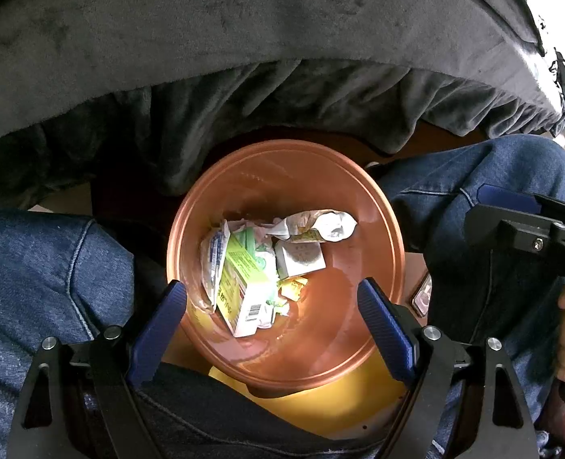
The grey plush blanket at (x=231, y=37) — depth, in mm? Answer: 105 millimetres, roughly.
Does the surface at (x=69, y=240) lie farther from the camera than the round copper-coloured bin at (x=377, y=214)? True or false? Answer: false
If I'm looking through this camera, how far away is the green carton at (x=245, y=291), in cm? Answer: The depth is 26.6 centimetres.
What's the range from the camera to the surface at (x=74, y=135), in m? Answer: Its depth is about 0.133 metres.
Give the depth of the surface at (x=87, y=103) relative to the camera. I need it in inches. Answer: 4.4 inches.
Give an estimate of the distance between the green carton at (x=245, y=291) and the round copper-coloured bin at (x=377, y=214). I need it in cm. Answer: roughly 17.0 centimetres
